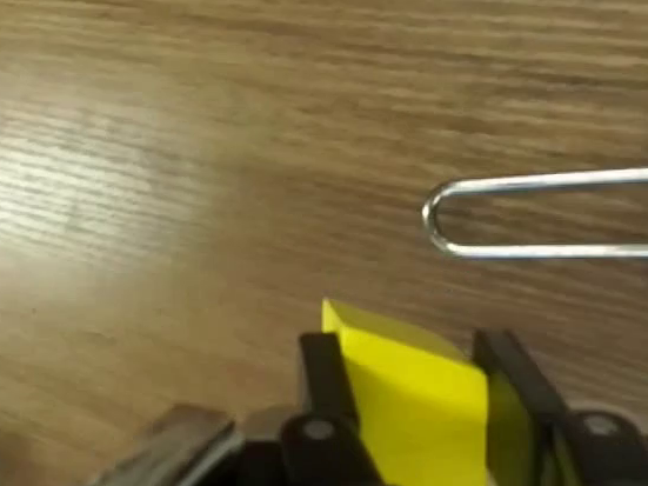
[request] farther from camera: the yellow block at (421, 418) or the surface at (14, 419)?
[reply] The surface at (14, 419)
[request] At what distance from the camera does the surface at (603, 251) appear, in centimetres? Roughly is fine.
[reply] 25 centimetres
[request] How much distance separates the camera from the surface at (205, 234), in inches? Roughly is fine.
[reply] 12 inches
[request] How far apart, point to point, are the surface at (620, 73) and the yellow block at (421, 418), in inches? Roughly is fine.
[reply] 5 inches
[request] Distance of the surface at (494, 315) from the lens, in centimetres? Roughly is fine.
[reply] 27 centimetres
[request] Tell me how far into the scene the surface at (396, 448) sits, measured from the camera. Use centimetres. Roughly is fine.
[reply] 16 centimetres
